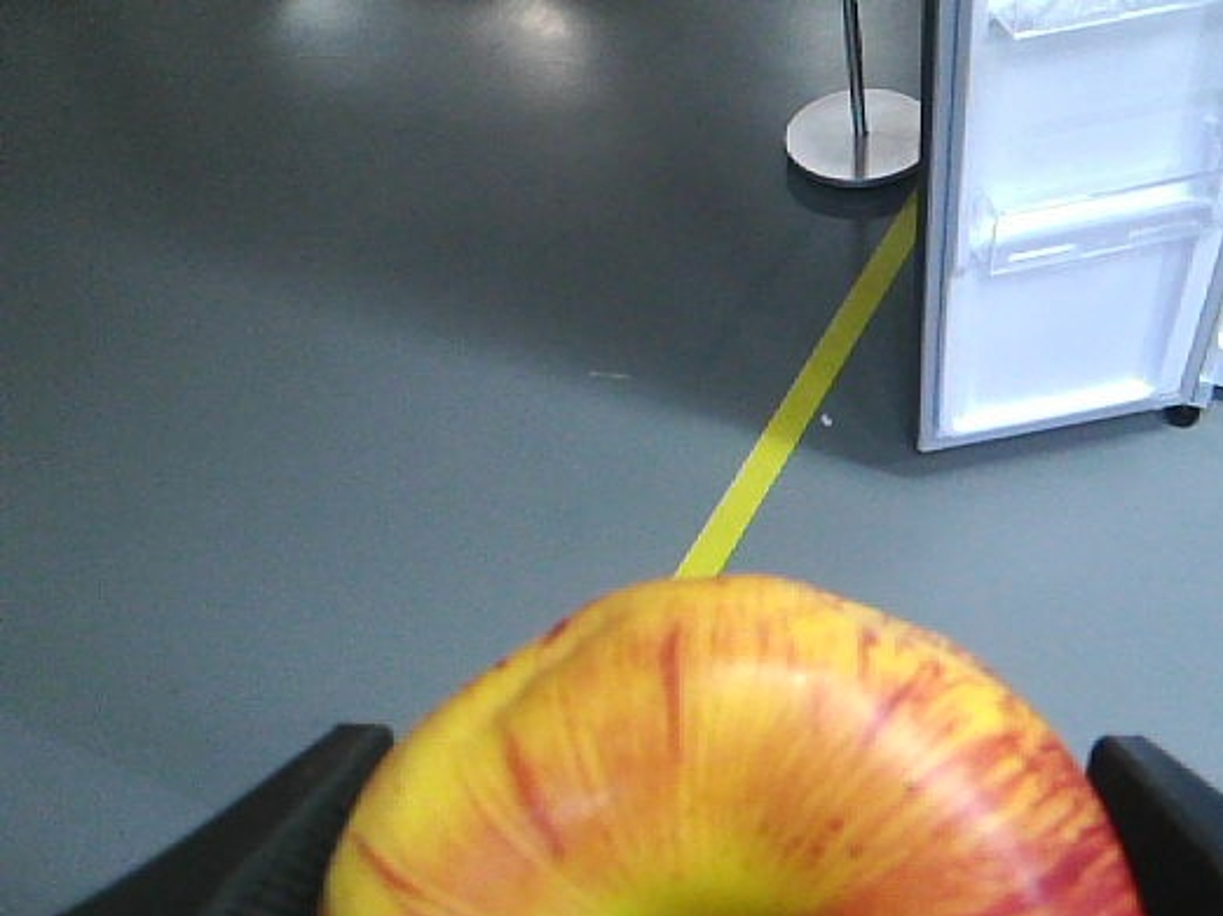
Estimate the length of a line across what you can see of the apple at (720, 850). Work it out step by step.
Physical size ≈ 6.5 cm
Endpoints: (336, 850), (1118, 850)
Size in pixels = 1118 − 336 = 782 px
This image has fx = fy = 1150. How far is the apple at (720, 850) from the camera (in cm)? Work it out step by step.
Distance from the camera = focal length × physical size ÷ size in pixels = 1150 × 6.5 ÷ 782 = 9.6 cm
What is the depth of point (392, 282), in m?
2.02
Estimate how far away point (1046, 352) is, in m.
1.46
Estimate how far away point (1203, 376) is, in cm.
155.1
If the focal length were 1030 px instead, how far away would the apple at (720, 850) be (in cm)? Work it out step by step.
Distance from the camera = focal length × physical size ÷ size in pixels = 1030 × 6.5 ÷ 782 = 8.6 cm
